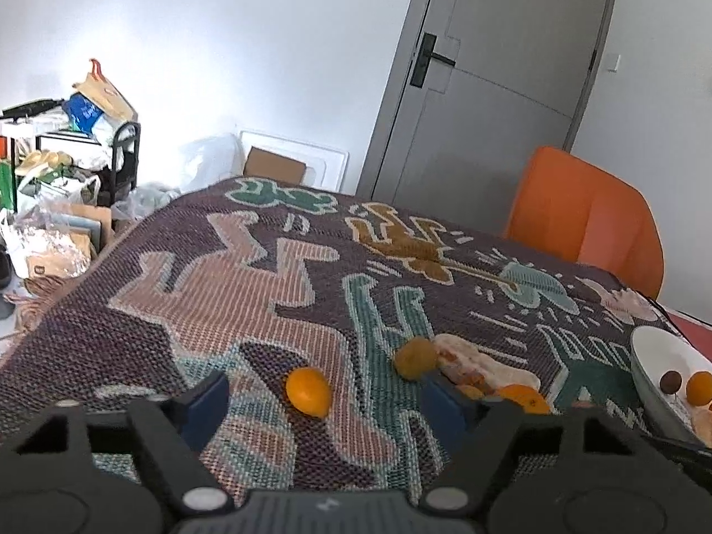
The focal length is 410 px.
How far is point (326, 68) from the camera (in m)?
1.508
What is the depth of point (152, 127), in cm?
163.3
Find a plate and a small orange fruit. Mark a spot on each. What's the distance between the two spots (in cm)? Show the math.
Plate: pixel (657, 351), depth ≈ 33.2 cm
Small orange fruit: pixel (308, 391), depth ≈ 20.9 cm
Difference across the image ≈ 36.3 cm
Depth difference = 33.2 - 20.9 = 12.3 cm
Total distance = sqrt(difference across the image^2 + depth difference^2) = sqrt(36.3^2 + 12.3^2) = 38.3 cm
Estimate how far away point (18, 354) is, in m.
0.184
